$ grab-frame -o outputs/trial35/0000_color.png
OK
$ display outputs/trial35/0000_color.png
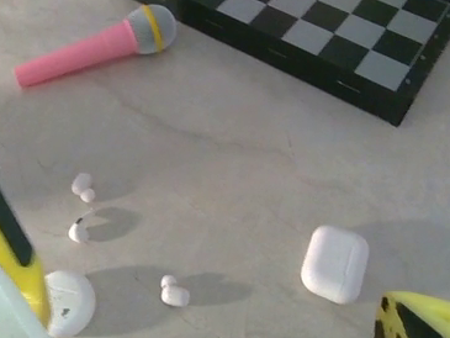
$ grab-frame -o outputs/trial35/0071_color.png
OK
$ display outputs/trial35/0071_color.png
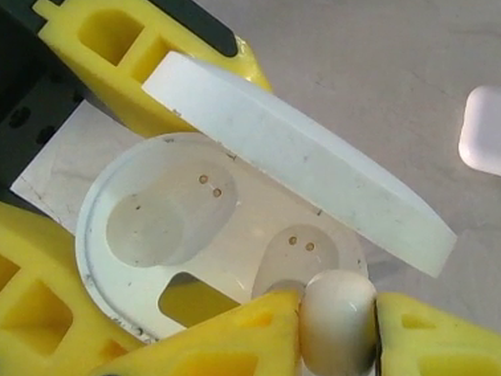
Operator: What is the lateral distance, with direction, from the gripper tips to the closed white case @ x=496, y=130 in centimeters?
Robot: right by 10.5 cm
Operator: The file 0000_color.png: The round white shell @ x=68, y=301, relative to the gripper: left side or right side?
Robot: left
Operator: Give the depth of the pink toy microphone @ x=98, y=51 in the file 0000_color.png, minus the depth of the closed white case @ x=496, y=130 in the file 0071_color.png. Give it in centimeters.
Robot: 17.3 cm
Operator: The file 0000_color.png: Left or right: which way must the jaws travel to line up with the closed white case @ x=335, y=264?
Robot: right
